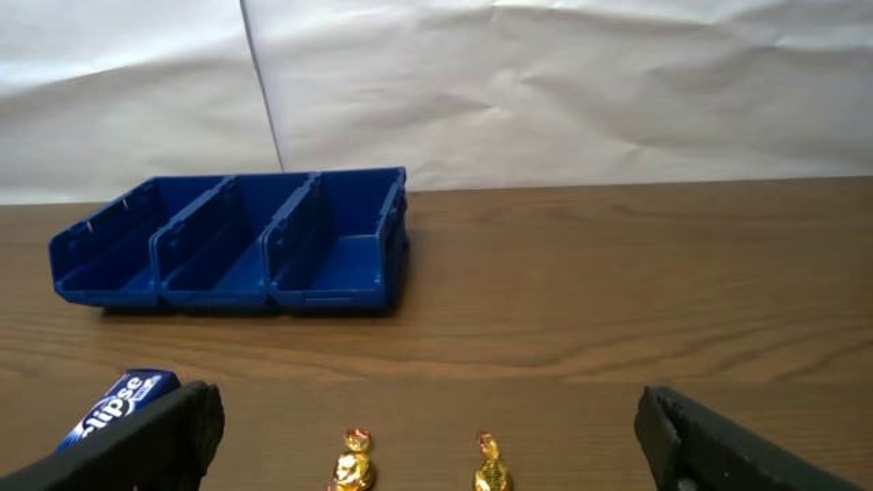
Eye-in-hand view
> Which way, left or right in the camera's view, would the gold-wrapped candy at (495, 465) move if kicked on the side turned away from the blue pack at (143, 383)?
left
> To drag a selection box from the center of the blue pack to the center of the gold-wrapped candy at (495, 465) in top-origin pixel coordinates, would the y displacement be positive or negative?
positive
> Say someone nudges the blue pack straight toward the middle of the picture. Would it slide left or right?
right
> Starting a slow upward pan at the bottom of the picture, which would a viewer see before the other: the blue pack or the gold-wrapped candy at (495, 465)?
the gold-wrapped candy
> If you read the photo like a line of Hebrew text, does the blue box at (165, 229) come after or before the middle?
after
